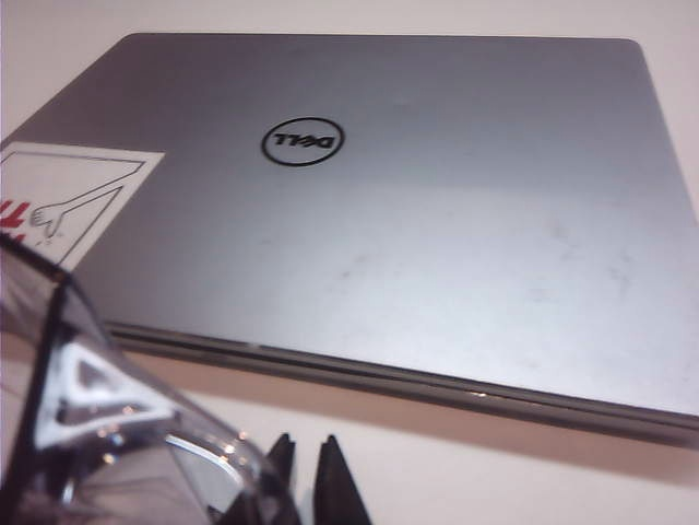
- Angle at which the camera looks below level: 47°
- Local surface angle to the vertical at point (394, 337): 90°
